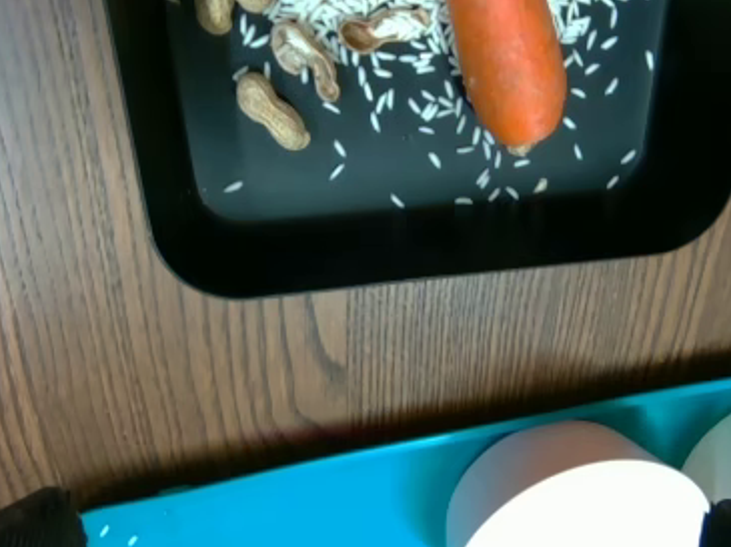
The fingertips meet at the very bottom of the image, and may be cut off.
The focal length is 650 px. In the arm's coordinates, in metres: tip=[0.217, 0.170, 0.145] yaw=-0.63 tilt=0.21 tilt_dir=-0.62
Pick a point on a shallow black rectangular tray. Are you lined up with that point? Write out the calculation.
Shallow black rectangular tray: at (313, 233)
Going straight down, the gripper lands at: (300, 205)
Offset right in the image: about 0.004 m
Offset up in the image: about -0.009 m
Image right, in the arm's axes = (cos(yaw), sin(yaw)) = (cos(-0.63), sin(-0.63)) = (0.808, -0.589)
Image up, in the arm's axes = (-sin(yaw), cos(yaw)) = (0.589, 0.808)
Move = offset right * image right + offset up * image up = 0.004 * (0.808, -0.589) + (-0.009) * (0.589, 0.808) = (-0.002, -0.010) m
Target = tip + move = (0.217, 0.170) + (-0.002, -0.010) = (0.215, 0.160) m
Distance to move = sqrt((-0.002)^2 + (-0.010)^2) = 0.010 m
Lined up (within 0.02 m)? 0.010 < 0.02, so yes
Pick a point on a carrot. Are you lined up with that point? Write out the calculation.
Carrot: at (503, 23)
Going straight down, the gripper lands at: (300, 205)
Offset right in the image: about 0.060 m
Offset up in the image: about 0.061 m
Image right, in the arm's axes = (cos(yaw), sin(yaw)) = (cos(-0.63), sin(-0.63)) = (0.808, -0.589)
Image up, in the arm's axes = (-sin(yaw), cos(yaw)) = (0.589, 0.808)
Move = offset right * image right + offset up * image up = 0.060 * (0.808, -0.589) + 0.061 * (0.589, 0.808) = (0.084, 0.014) m
Target = tip + move = (0.217, 0.170) + (0.084, 0.014) = (0.301, 0.184) m
Distance to move = sqrt(0.084^2 + 0.014^2) = 0.085 m
Lined up (within 0.02 m)? 0.085 >= 0.02, so no
